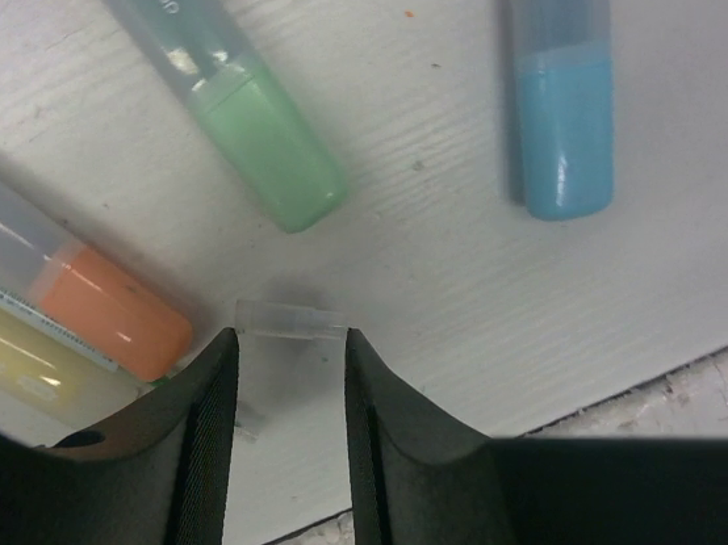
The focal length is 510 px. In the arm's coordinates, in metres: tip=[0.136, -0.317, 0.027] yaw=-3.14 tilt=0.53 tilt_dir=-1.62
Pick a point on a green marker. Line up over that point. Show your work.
Green marker: at (166, 4)
Where the gripper would land: (287, 339)
Offset right in the picture: about -0.029 m
Offset up in the picture: about 0.094 m
Picture right, in the arm's axes = (cos(yaw), sin(yaw)) = (cos(-3.14), sin(-3.14)) = (-1.000, -0.002)
Picture up, in the arm's axes = (-sin(yaw), cos(yaw)) = (0.002, -1.000)
Move = offset right * picture right + offset up * picture up = -0.029 * (-1.000, -0.002) + 0.094 * (0.002, -1.000) = (0.029, -0.094) m
New position = tip + move = (0.136, -0.317) + (0.029, -0.094) = (0.165, -0.411) m
Distance to move = sqrt(0.029^2 + (-0.094)^2) = 0.098 m
Lined up before the move (within 0.02 m)? 0.098 >= 0.02, so no
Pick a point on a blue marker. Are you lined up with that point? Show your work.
Blue marker: at (560, 0)
Where the gripper would land: (287, 339)
Offset right in the picture: about 0.066 m
Offset up in the picture: about 0.097 m
Picture right, in the arm's axes = (cos(yaw), sin(yaw)) = (cos(-3.14), sin(-3.14)) = (-1.000, -0.002)
Picture up, in the arm's axes = (-sin(yaw), cos(yaw)) = (0.002, -1.000)
Move = offset right * picture right + offset up * picture up = 0.066 * (-1.000, -0.002) + 0.097 * (0.002, -1.000) = (-0.066, -0.097) m
New position = tip + move = (0.136, -0.317) + (-0.066, -0.097) = (0.070, -0.414) m
Distance to move = sqrt((-0.066)^2 + (-0.097)^2) = 0.117 m
Lined up (within 0.02 m)? 0.117 >= 0.02, so no
